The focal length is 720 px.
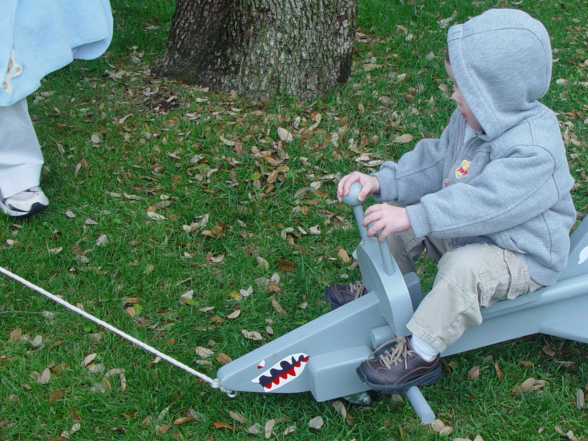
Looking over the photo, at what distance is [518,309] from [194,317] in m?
1.42

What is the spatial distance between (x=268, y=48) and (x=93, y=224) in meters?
1.58

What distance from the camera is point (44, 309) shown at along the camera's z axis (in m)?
3.27

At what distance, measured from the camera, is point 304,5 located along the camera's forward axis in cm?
444

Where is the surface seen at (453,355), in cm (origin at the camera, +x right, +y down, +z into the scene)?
(66, 56, 297)

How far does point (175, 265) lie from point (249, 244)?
1.24 feet

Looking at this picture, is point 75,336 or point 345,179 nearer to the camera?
point 345,179

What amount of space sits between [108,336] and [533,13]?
429 cm

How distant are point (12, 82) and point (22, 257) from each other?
2.71ft

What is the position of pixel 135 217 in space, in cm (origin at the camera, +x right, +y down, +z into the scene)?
(-81, -1, 381)

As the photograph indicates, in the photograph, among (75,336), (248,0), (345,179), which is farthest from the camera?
(248,0)

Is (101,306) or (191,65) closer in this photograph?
(101,306)

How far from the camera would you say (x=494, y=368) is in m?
2.94

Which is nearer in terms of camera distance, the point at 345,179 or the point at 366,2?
the point at 345,179

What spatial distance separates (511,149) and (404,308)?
654 mm

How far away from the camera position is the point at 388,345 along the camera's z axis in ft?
8.42

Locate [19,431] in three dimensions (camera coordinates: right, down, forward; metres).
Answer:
(-1.00, 0.77, 2.76)

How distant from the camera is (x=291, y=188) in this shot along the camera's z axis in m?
4.02

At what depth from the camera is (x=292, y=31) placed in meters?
4.47

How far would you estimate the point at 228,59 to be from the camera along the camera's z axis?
4661 millimetres

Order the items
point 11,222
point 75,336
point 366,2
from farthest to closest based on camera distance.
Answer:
point 366,2 > point 11,222 > point 75,336

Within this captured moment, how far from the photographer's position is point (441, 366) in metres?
2.78

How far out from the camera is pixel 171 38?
196 inches
